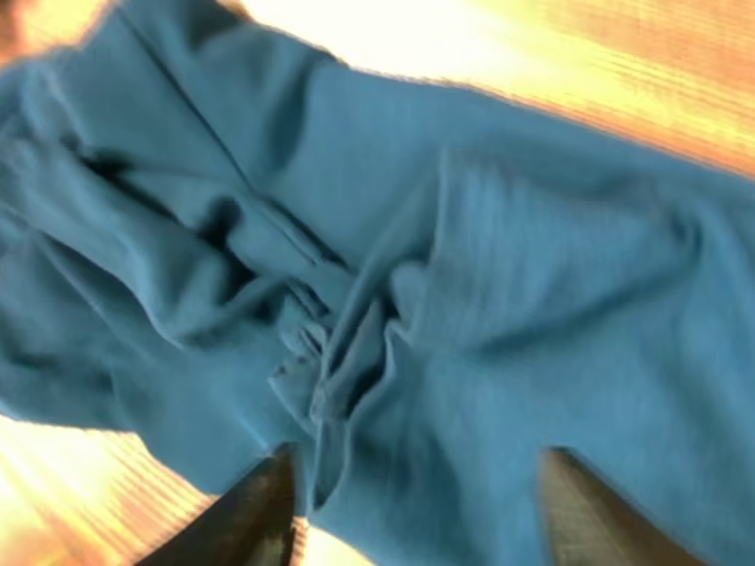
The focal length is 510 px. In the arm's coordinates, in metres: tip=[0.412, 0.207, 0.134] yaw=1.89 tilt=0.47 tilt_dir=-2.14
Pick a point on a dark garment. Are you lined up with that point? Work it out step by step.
Dark garment: pixel (335, 260)
Going straight down, the gripper lands at: (524, 343)
Offset right in the picture ≈ -0.089 m
Offset up in the picture ≈ 0.034 m
Picture right, in the arm's axes = (cos(yaw), sin(yaw)) = (cos(1.89), sin(1.89)) = (-0.314, 0.949)
Picture up, in the arm's axes = (-sin(yaw), cos(yaw)) = (-0.949, -0.314)
Move = offset right · picture right + offset up · picture up = -0.089 · (-0.314, 0.949) + 0.034 · (-0.949, -0.314) = (-0.004, -0.095) m
New position = tip + move = (0.412, 0.207) + (-0.004, -0.095) = (0.408, 0.112) m
Distance to move = √((-0.004)² + (-0.095)²) = 0.095 m
Lined up (within 0.02 m)? 0.095 ≥ 0.02, so no
